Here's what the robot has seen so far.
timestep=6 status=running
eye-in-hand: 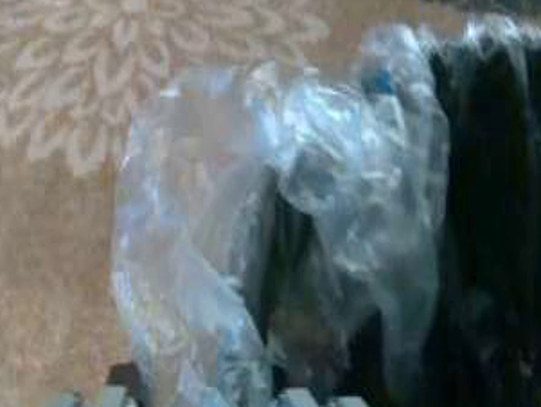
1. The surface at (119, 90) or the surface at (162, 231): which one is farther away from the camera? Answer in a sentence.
The surface at (119, 90) is deeper.
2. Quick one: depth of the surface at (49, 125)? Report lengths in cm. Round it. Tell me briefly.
57 centimeters from the camera.
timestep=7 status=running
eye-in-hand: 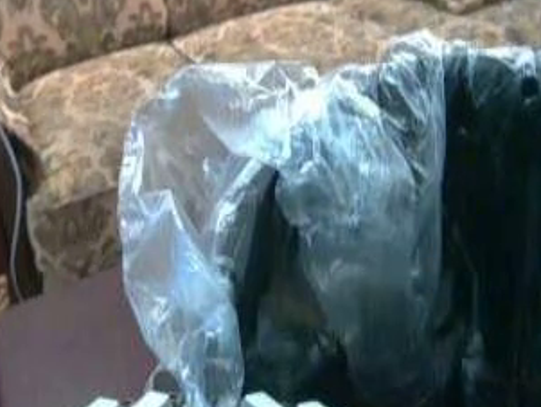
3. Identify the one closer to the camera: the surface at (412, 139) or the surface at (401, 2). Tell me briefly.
Going with the surface at (412, 139).
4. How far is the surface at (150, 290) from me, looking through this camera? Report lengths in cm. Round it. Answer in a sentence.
I'd say 19 centimeters.
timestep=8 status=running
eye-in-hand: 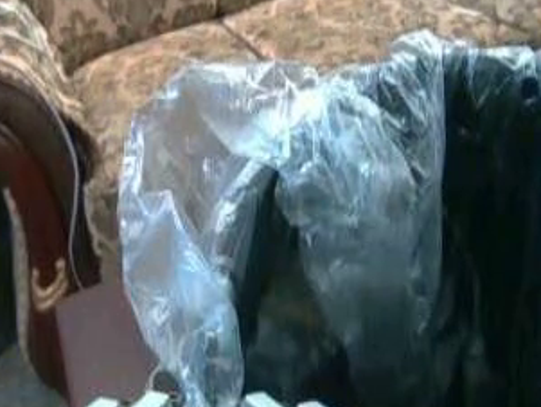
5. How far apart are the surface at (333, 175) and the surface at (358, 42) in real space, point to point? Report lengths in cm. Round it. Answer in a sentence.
It's about 135 centimeters.
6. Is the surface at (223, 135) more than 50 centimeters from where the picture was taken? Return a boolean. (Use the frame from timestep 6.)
False
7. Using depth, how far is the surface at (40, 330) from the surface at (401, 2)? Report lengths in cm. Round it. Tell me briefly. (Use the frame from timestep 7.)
145 centimeters
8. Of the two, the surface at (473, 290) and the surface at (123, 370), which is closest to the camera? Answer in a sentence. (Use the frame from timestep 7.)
The surface at (473, 290) is the nearer one.
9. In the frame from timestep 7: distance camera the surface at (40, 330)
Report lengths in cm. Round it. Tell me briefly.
Roughly 78 centimeters from the viewpoint.
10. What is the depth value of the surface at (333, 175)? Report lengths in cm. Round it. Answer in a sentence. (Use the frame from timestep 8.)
I'd estimate 20 centimeters.
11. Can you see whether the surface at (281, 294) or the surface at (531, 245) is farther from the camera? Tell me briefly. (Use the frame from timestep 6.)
Farther: the surface at (531, 245)
